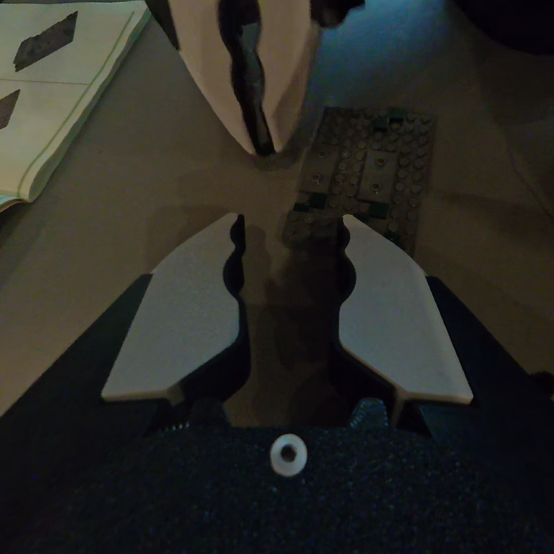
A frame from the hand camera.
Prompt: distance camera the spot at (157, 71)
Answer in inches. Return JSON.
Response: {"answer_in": 8.9}

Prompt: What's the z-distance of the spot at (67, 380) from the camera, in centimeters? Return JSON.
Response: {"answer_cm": 6.9}

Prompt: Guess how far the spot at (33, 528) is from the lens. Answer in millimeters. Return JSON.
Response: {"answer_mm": 48}

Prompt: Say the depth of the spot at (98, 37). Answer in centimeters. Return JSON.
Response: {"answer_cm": 24.7}

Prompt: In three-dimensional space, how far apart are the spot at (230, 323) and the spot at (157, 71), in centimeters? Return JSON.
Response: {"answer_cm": 23.8}

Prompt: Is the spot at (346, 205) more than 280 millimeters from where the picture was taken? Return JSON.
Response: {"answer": false}

